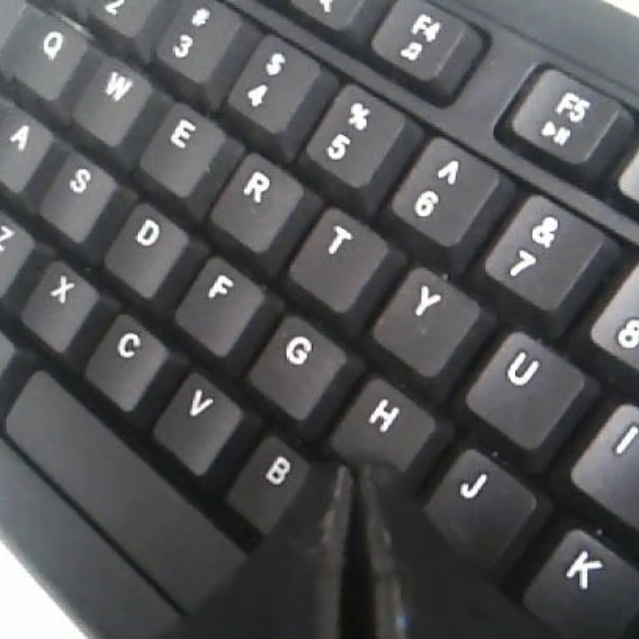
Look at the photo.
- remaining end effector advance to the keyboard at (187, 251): 1.5 in
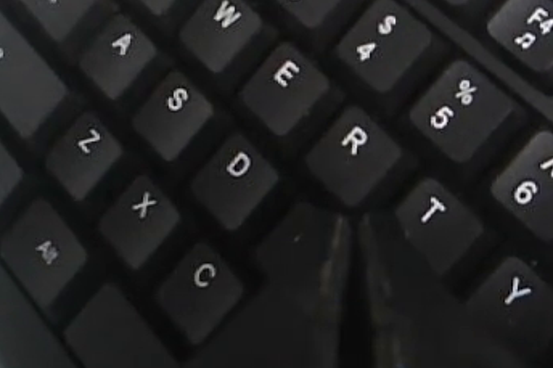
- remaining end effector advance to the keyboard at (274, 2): 2.0 in
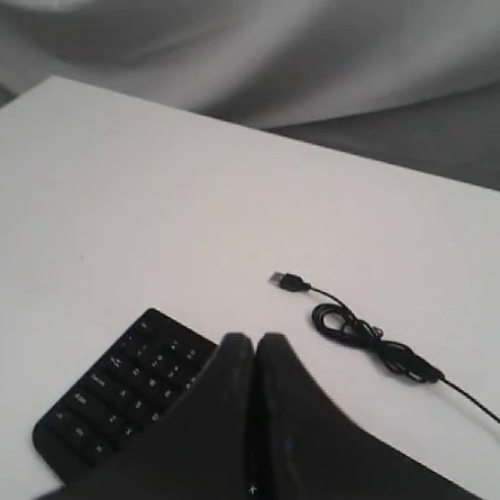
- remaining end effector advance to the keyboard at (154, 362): 11.5 in
